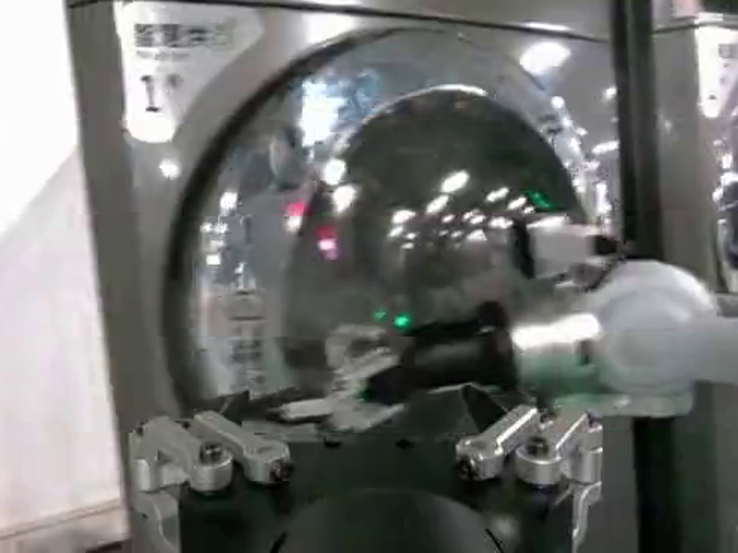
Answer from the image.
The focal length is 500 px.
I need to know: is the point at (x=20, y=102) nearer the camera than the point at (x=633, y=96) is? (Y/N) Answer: N.
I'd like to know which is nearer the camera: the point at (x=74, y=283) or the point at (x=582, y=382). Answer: The point at (x=582, y=382).
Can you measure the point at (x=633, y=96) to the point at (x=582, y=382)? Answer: About 20.1 inches.
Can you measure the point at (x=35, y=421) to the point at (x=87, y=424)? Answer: About 4.3 inches.
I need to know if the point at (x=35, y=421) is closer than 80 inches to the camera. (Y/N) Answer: Y.
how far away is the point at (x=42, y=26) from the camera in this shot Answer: About 40.9 inches.
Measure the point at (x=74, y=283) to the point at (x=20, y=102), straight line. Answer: About 16.2 inches.
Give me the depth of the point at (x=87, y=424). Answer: About 44.3 inches.
